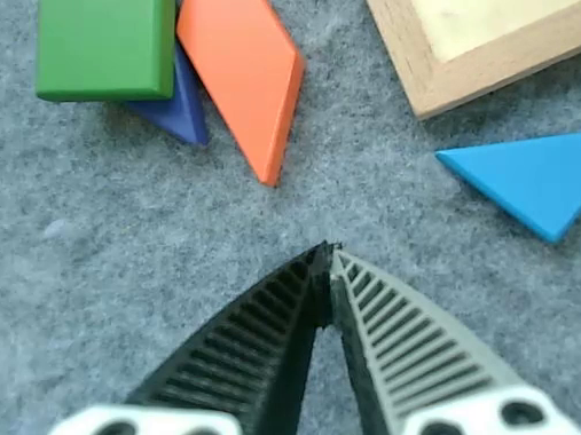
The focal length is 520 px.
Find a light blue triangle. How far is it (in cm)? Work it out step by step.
Position in the image: (548, 178)
Edge pixels: (540, 137), (554, 242)
Span in pixels = √((554 − 540)² + (242 − 137)²) = 106 px
Real span ≈ 2.3 cm
Depth = focal length × real span / span in pixels = 520 × 2.3 / 106 = 11.3 cm
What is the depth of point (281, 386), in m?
0.087
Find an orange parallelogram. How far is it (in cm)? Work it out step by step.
Position in the image: (238, 46)
Edge pixels: (197, 72), (282, 24)
Span in pixels = √((282 − 197)² + (72 − 24)²) = 98 px
Real span ≈ 2.5 cm
Depth = focal length × real span / span in pixels = 520 × 2.5 / 98 = 13.3 cm
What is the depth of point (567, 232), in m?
0.119
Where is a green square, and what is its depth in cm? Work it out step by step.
Position in the image: (108, 29)
Edge pixels: (37, 29), (174, 29)
Span in pixels = 174 − 37 = 137 px
Real span ≈ 3.5 cm
Depth = focal length × real span / span in pixels = 520 × 3.5 / 137 = 13.3 cm
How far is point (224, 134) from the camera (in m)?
0.137
